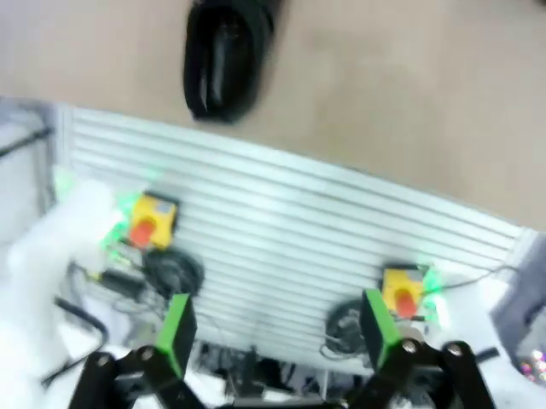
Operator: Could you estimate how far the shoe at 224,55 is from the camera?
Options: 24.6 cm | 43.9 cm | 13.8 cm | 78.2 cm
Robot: 24.6 cm
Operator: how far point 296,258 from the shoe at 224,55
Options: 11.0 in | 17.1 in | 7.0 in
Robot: 17.1 in
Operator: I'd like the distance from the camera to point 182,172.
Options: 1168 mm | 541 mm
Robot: 541 mm
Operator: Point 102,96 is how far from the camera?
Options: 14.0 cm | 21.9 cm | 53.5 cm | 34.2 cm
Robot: 34.2 cm
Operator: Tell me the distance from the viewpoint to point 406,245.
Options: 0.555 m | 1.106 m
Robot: 0.555 m
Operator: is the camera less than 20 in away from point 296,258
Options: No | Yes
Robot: No
